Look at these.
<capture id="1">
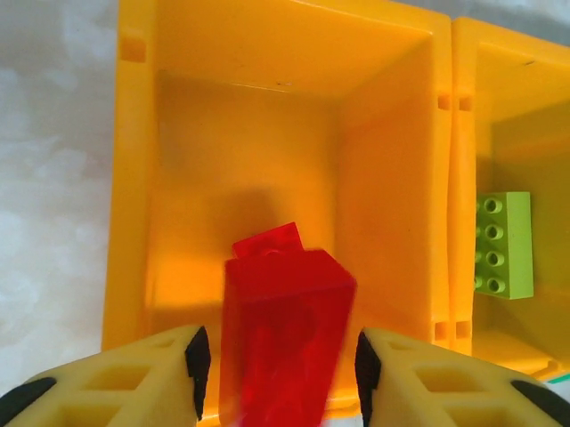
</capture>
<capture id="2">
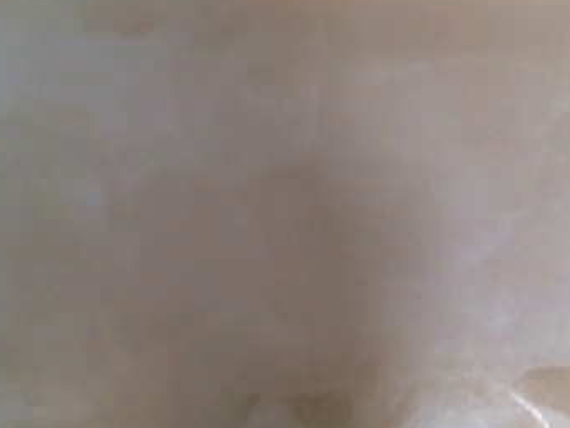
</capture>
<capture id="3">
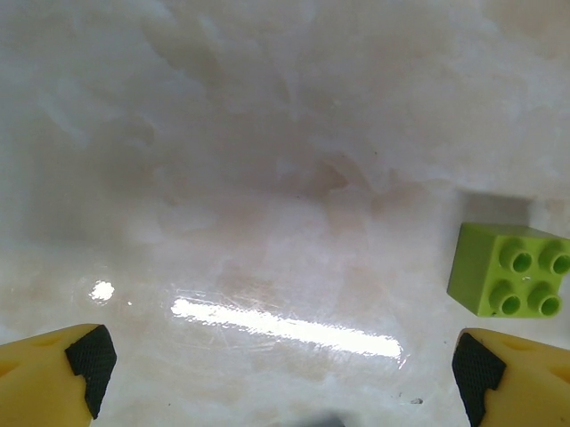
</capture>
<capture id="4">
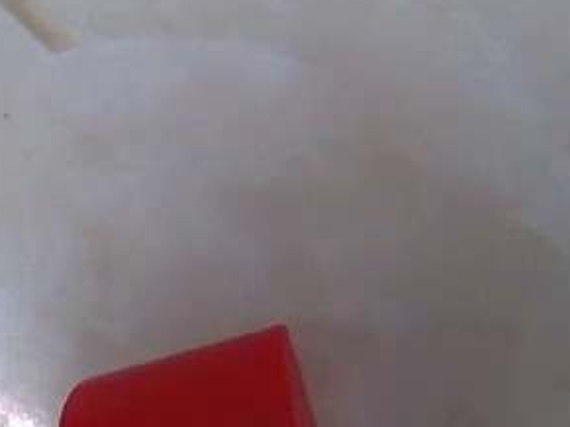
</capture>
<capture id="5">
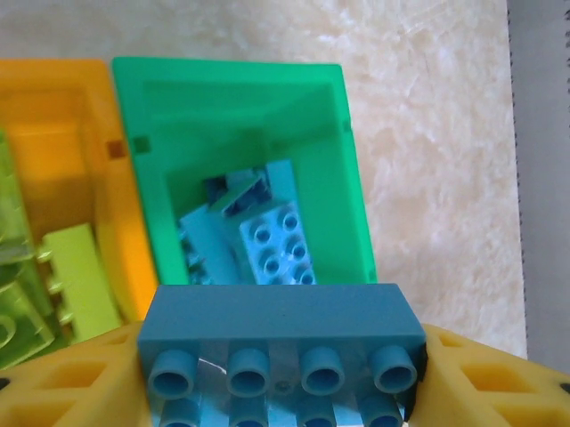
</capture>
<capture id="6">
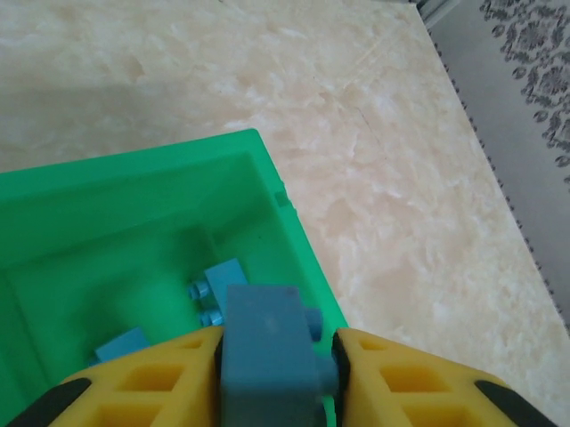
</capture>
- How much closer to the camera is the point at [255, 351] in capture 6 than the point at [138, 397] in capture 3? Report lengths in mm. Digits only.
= 62
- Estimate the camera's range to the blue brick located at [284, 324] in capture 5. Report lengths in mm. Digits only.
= 78
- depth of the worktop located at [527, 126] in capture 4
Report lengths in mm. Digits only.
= 102
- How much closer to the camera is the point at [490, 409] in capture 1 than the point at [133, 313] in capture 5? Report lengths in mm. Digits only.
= 91
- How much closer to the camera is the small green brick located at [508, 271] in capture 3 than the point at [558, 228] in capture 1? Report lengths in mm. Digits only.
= 72
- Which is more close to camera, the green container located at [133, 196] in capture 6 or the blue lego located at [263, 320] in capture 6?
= blue lego
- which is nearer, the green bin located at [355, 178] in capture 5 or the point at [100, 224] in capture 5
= point at [100, 224] in capture 5
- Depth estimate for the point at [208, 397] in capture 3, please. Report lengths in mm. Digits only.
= 141
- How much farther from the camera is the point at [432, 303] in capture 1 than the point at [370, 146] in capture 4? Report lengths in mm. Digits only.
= 31
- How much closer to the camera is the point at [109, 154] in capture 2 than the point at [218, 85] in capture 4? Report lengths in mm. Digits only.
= 20
